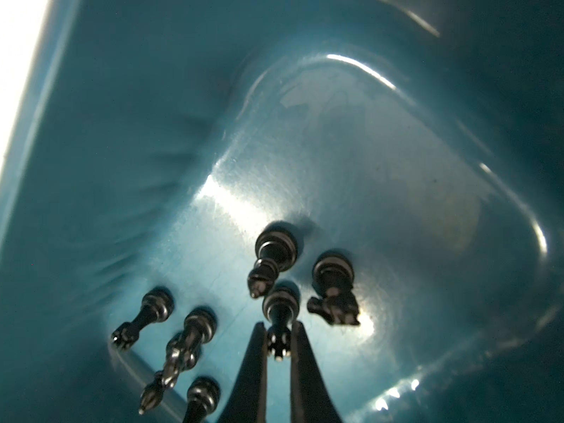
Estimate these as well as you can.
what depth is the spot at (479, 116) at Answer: 7.8 cm.
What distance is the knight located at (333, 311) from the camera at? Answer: 8.3 cm.
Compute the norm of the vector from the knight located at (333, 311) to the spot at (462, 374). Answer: 6.9 cm.
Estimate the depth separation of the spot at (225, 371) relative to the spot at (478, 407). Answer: 4.7 cm.
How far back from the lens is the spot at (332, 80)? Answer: 8.7 cm.
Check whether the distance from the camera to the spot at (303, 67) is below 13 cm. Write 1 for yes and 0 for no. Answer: 1
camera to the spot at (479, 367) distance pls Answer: 10.0 cm.
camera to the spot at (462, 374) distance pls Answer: 10.3 cm.
